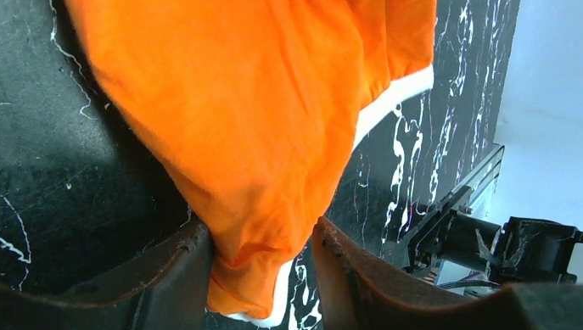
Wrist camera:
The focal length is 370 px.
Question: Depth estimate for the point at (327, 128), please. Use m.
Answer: 0.156 m

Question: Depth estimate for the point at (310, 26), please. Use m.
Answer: 0.153 m

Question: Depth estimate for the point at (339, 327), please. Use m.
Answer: 0.096 m

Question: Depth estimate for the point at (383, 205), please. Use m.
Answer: 0.325 m

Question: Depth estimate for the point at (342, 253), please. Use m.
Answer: 0.102 m

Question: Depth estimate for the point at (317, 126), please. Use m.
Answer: 0.152 m

